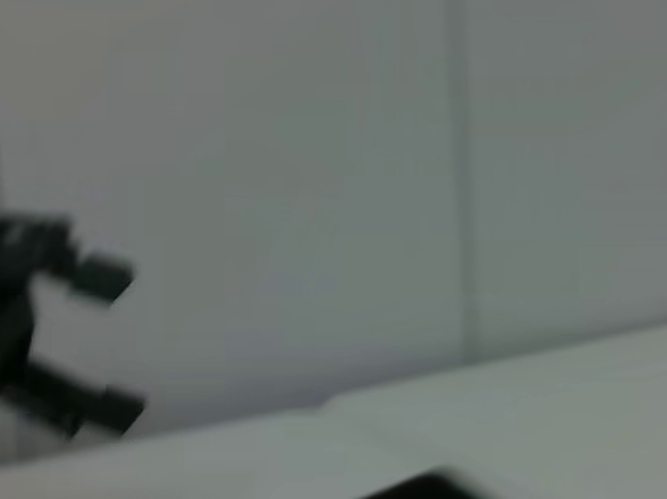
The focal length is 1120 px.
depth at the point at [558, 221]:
104 cm
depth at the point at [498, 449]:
74 cm
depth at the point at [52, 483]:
72 cm
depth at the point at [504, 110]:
100 cm
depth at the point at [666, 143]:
109 cm
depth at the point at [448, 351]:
101 cm
